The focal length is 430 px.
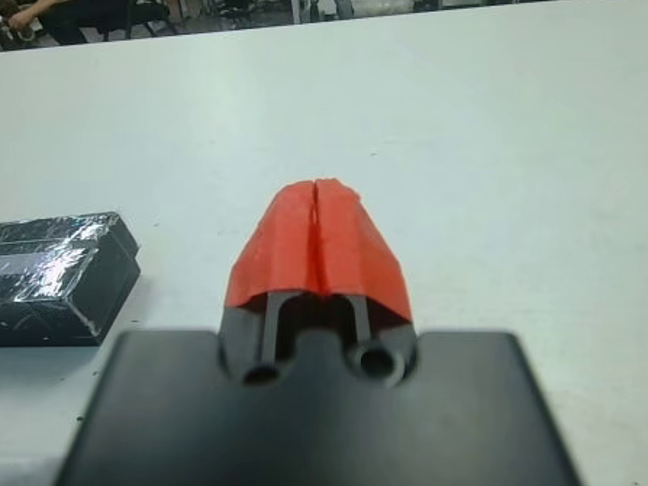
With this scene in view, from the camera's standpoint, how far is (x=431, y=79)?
37.5 centimetres

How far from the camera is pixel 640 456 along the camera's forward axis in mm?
127

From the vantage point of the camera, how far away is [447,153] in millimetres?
273

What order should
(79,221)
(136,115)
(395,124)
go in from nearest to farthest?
(79,221) → (395,124) → (136,115)

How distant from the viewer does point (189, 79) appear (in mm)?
456

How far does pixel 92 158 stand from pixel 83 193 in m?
0.055

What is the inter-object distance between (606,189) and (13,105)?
0.553 meters

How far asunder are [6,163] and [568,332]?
400 millimetres

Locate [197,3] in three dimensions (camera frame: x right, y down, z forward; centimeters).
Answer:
(-98.6, -187.1, 330.1)

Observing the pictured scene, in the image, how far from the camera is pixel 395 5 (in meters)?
3.002

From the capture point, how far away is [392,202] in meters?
0.239

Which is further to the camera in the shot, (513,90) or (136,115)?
(136,115)

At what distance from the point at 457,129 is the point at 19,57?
0.697 m

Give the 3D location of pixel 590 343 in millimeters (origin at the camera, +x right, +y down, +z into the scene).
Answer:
(95, 36, 158)

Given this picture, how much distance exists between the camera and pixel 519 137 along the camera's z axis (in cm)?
28.0

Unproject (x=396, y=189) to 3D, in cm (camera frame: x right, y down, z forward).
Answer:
(4.1, -3.1, 24.8)

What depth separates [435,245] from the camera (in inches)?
8.14

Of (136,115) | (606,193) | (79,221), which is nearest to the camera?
(79,221)

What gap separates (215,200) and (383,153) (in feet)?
0.368

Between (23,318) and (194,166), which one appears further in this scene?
(194,166)

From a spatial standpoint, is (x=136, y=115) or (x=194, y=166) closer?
(x=194, y=166)

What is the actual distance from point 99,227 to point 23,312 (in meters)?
0.045

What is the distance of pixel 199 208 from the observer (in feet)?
0.836
